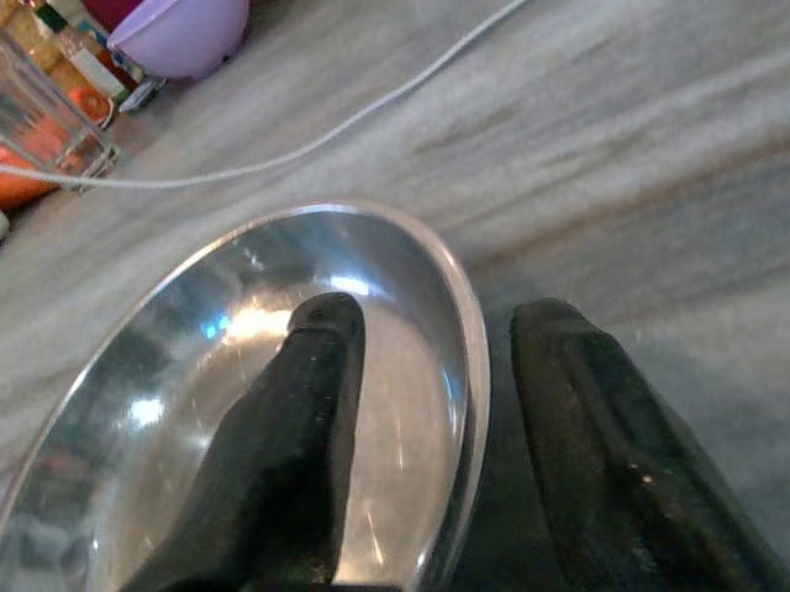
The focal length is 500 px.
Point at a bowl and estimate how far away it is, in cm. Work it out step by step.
Pixel: (177, 37)
Edge pixels: (109, 39), (241, 39)
Size in the image = 241 - 109 = 132 px
Physical size: about 10.4 cm
Depth = focal length * physical size / size in the image = 500 * 10.4 / 132 = 39.4 cm
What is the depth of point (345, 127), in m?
0.233
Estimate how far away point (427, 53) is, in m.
0.240
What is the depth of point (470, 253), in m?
0.147
